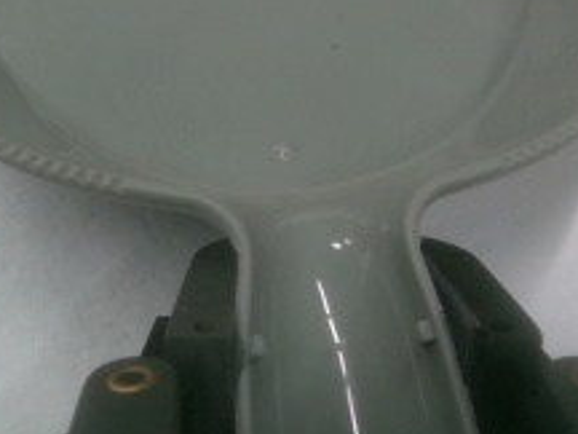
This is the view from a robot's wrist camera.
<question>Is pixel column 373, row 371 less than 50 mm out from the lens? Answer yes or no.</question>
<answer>No.</answer>
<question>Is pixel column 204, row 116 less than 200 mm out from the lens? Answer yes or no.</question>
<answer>Yes.</answer>
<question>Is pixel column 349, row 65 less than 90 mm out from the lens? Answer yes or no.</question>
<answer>No.</answer>
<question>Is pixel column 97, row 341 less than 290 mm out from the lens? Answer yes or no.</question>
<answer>Yes.</answer>
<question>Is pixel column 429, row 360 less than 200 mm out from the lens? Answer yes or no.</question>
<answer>Yes.</answer>
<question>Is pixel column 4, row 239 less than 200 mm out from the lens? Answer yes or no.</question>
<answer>Yes.</answer>
